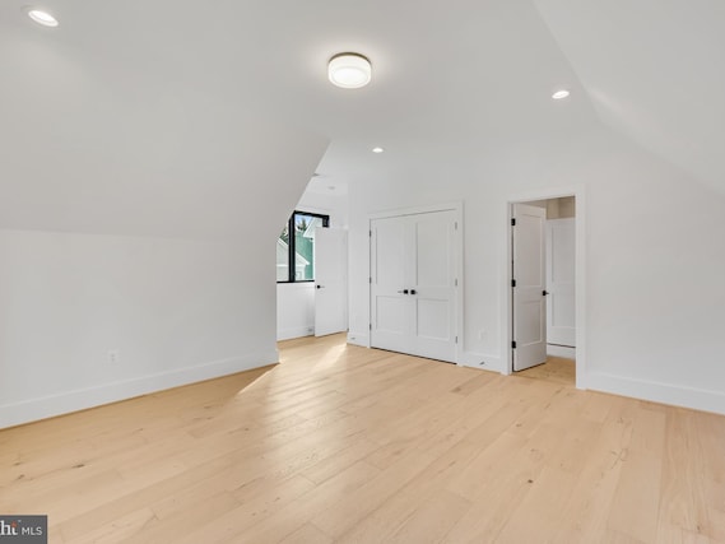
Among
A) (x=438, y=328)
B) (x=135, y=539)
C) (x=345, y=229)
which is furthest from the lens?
(x=345, y=229)

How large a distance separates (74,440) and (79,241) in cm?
164

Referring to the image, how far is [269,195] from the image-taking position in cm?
385

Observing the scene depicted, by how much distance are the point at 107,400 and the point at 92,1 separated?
3.07 metres

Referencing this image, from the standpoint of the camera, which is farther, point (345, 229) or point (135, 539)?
point (345, 229)

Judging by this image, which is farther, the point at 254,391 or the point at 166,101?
the point at 254,391

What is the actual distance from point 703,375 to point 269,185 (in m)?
4.31

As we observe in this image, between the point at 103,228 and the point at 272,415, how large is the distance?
226 centimetres

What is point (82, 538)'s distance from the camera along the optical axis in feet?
5.21

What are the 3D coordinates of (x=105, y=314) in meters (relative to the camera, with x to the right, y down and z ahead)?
(-2.36, 0.38, 3.25)

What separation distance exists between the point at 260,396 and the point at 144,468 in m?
1.24

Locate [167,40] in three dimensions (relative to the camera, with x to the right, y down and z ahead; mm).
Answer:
(-1111, -1324, 2019)

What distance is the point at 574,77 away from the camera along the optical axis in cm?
242

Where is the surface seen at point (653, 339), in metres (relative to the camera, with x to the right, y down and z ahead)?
(2.60, 0.60, 3.11)

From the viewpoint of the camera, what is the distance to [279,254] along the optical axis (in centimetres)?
616

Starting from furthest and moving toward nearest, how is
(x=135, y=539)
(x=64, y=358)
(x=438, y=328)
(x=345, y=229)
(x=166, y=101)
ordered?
(x=345, y=229)
(x=438, y=328)
(x=64, y=358)
(x=166, y=101)
(x=135, y=539)

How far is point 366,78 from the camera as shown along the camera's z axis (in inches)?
89.3

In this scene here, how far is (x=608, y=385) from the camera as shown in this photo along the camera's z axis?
331 cm

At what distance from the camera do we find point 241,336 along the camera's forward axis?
4.22 metres

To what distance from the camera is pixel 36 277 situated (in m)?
2.92

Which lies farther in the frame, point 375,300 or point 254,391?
point 375,300

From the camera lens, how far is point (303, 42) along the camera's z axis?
2071 mm

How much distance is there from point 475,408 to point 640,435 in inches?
45.2
